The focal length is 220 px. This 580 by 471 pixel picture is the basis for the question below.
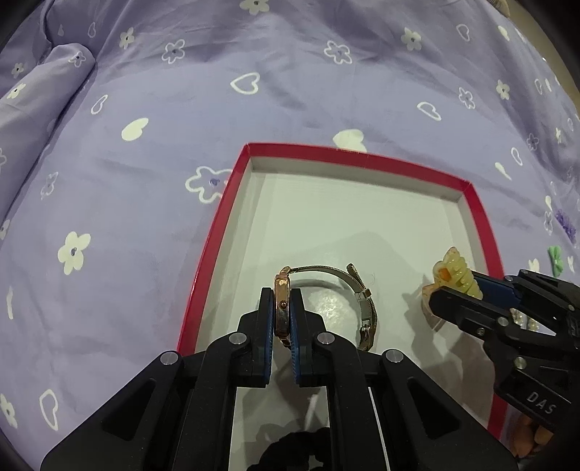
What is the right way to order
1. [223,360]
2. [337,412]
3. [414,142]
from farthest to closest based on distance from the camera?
[414,142]
[223,360]
[337,412]

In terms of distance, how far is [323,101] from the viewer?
21.6 centimetres

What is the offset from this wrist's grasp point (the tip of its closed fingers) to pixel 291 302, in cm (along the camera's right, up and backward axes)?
(0.6, 0.5, 2.8)

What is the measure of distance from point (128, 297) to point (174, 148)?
140 mm

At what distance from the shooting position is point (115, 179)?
0.17m

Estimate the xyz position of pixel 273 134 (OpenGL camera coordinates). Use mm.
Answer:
(-6, 100, -199)

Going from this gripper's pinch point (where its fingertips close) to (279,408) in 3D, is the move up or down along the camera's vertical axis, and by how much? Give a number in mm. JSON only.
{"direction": "down", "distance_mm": 60}

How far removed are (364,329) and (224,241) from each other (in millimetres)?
102

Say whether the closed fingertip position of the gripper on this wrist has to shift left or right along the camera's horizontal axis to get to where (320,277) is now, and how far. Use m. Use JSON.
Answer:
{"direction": "right", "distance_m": 0.026}

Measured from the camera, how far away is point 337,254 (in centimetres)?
14.7

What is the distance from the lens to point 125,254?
0.14 meters

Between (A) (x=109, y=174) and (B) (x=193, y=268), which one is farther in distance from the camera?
(A) (x=109, y=174)

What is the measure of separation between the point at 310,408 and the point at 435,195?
0.664ft

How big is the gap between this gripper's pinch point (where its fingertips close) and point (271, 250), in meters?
0.03

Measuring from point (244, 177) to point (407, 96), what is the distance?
0.821 feet

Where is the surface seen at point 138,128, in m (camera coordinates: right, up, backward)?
(-0.164, 0.128, -0.198)

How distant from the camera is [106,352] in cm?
10.3

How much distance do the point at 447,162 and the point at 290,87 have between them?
200mm

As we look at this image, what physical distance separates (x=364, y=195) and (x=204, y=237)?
127mm

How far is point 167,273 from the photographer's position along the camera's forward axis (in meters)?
0.13

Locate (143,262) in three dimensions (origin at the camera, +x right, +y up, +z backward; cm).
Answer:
(-9.6, -1.6, -13.6)

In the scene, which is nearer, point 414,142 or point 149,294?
point 149,294

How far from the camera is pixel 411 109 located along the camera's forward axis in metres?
0.21

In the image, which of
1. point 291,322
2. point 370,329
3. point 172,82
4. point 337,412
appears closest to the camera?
point 337,412

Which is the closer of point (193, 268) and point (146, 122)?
point (193, 268)

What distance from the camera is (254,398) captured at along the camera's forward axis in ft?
0.33

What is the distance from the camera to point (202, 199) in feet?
0.53
